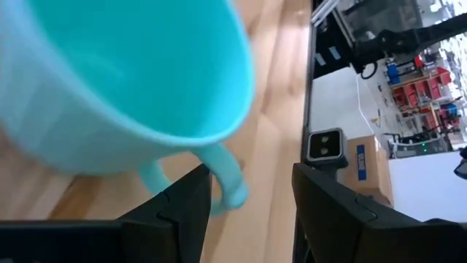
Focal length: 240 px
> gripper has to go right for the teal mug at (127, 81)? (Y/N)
N
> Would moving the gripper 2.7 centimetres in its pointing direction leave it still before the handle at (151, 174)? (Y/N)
Y
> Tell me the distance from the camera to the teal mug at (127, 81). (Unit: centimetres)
15.5
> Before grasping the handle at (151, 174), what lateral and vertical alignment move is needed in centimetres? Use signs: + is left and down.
(+6.6, +2.4)
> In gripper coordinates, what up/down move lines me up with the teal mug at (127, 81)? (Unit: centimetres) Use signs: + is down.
-3.5
